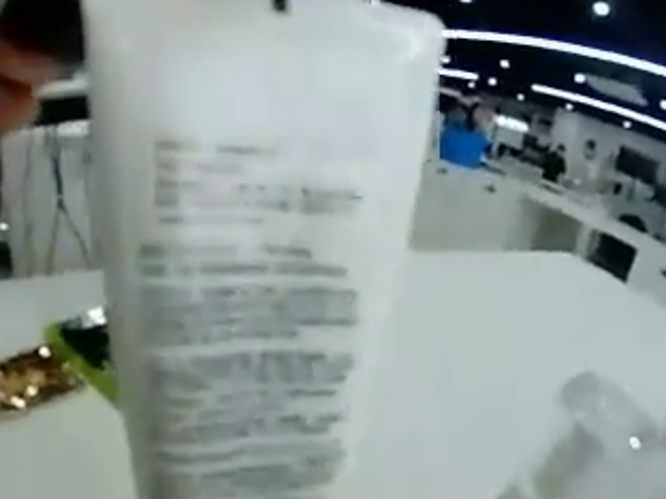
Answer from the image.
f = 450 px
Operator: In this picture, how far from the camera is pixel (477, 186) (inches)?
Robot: 100.7 inches
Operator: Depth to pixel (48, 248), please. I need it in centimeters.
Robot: 146.2 centimeters
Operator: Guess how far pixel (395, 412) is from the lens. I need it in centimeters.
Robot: 27.1 centimeters
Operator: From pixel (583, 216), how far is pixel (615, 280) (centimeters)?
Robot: 155.8 centimeters
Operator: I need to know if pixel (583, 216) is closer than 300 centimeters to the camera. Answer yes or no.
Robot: yes
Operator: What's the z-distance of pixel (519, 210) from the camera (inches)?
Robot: 94.9 inches
